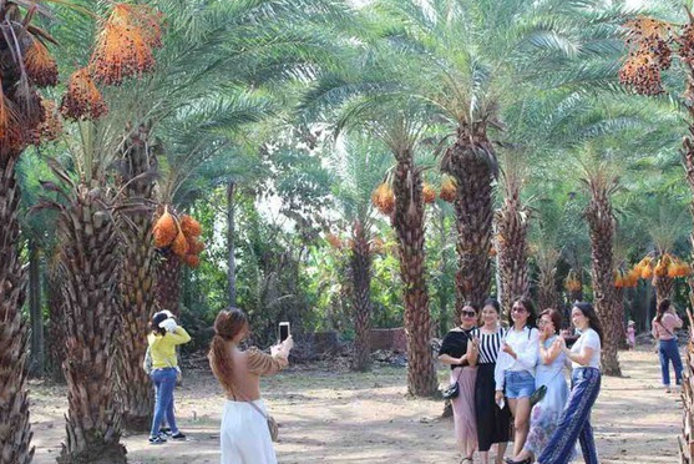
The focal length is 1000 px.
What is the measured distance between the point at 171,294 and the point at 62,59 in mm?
9900

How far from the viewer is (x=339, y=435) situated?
13.8 meters

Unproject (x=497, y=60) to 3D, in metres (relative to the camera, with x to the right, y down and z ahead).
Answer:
(2.23, -2.53, 14.87)

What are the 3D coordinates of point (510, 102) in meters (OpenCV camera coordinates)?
(2.67, -2.10, 16.42)

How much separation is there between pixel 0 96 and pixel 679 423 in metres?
10.6

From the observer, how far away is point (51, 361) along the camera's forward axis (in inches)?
986

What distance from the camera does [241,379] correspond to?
22.0ft

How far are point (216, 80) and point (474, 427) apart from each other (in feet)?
21.7

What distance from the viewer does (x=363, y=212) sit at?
28179 millimetres

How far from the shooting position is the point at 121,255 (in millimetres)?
13940

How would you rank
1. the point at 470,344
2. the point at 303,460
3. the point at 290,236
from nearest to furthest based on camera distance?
the point at 470,344 → the point at 303,460 → the point at 290,236

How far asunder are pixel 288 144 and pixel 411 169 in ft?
44.9

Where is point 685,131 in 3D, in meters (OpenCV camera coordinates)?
(7.06, -2.09, 20.95)

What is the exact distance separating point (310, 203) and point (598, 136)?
12.1 metres

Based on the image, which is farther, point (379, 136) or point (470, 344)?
point (379, 136)

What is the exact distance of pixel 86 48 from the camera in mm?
11901

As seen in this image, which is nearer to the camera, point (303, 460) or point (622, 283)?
point (303, 460)

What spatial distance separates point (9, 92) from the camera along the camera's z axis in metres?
6.99

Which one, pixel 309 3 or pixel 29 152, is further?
pixel 29 152

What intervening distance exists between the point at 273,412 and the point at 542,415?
858 centimetres

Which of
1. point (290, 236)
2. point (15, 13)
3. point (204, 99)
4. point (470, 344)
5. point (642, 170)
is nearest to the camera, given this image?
point (15, 13)

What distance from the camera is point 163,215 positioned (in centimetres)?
1761

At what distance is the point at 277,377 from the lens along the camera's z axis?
1034 inches
